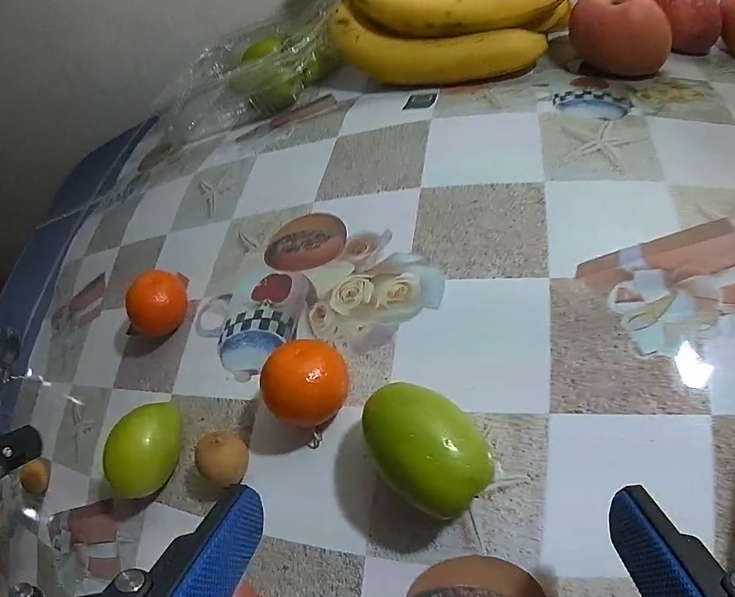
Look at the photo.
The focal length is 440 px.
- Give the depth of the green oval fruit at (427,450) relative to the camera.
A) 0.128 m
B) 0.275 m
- A
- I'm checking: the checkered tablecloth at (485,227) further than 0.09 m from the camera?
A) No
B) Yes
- B
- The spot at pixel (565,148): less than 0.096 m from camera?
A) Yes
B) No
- B
